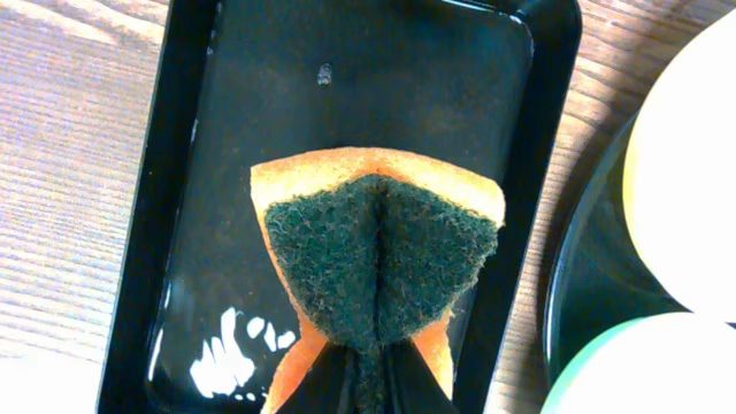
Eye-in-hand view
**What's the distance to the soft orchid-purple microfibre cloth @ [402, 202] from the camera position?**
not in frame

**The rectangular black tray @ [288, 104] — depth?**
20.4 cm

